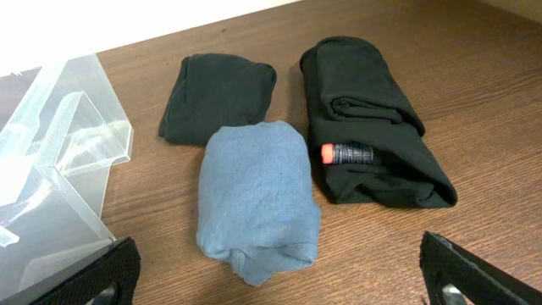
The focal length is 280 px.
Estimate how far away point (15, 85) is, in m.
0.477
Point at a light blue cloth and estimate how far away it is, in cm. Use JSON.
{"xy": [258, 223], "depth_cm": 18.3}
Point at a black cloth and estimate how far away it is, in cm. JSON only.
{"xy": [360, 110], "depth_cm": 25.9}
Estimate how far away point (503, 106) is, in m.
0.314
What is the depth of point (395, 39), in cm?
44.2
